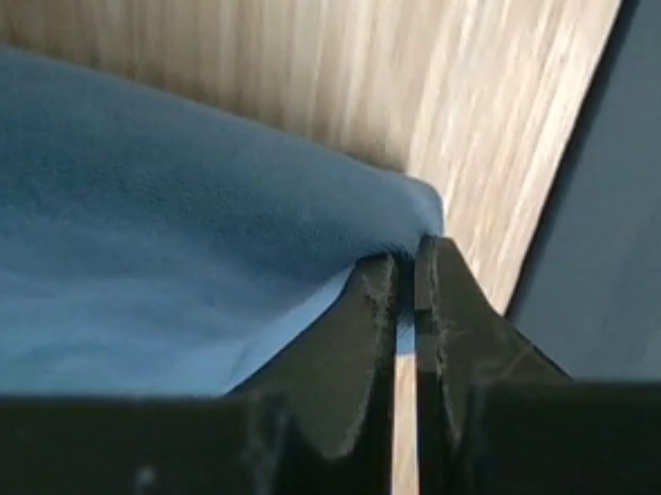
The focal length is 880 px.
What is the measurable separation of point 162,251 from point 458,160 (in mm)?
68

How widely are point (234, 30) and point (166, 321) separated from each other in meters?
0.063

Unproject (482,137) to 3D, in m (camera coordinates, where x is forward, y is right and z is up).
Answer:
(0.189, 0.033, 0.024)

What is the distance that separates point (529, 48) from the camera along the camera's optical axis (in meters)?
0.173

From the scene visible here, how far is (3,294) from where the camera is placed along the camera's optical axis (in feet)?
0.544

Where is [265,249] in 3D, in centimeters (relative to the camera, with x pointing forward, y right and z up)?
(16.3, -1.1, 0.0)

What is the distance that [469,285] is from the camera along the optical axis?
0.380ft

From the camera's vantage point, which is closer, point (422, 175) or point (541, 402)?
point (541, 402)

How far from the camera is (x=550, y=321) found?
10.29 inches

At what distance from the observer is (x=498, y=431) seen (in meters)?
0.037

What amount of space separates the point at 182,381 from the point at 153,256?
4.6cm

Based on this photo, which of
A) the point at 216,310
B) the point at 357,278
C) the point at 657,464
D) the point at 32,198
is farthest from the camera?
the point at 216,310

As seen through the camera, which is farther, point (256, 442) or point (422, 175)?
point (422, 175)

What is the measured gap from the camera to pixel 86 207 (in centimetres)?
15.1

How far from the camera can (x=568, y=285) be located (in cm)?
24.9

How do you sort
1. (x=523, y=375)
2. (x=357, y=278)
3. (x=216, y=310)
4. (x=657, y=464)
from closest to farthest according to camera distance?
(x=657, y=464) < (x=523, y=375) < (x=357, y=278) < (x=216, y=310)

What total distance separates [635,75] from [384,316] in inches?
4.48

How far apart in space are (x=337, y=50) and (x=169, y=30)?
0.101 feet

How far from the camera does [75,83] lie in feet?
0.450

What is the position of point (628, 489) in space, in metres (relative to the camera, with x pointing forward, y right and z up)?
(0.032, 0.011, -0.009)

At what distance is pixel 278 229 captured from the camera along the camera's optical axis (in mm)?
159

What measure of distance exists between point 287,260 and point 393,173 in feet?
0.088

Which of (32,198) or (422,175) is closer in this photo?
(32,198)
